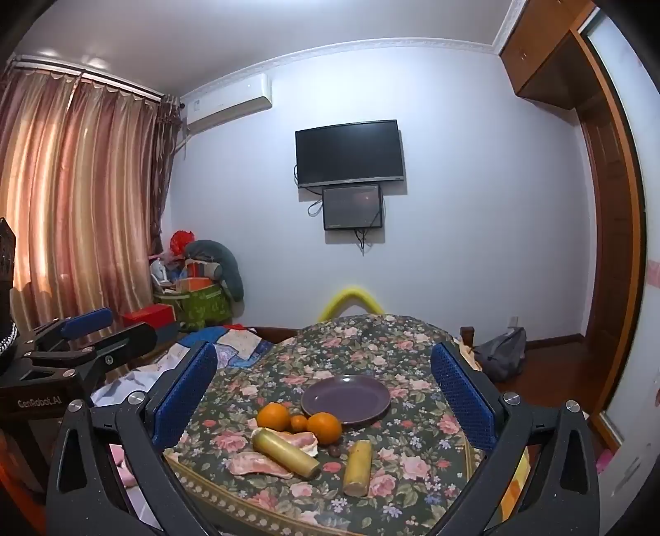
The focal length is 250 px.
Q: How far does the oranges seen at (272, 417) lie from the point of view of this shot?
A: About 0.41 m.
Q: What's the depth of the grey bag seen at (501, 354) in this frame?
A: It's roughly 1.23 m from the lens.
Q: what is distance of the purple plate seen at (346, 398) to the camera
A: Looks like 0.53 m.
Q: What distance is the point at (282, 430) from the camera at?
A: I'd say 0.41 m.
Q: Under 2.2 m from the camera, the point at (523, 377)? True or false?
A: true
